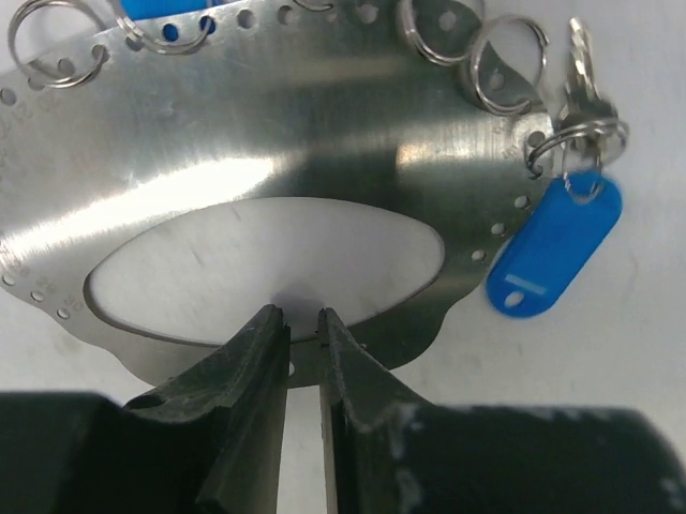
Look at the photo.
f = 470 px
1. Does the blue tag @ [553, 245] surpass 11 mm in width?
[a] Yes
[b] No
a
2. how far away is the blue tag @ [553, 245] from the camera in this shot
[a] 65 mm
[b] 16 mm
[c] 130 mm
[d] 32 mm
c
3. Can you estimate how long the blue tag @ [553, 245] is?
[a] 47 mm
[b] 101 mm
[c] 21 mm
a
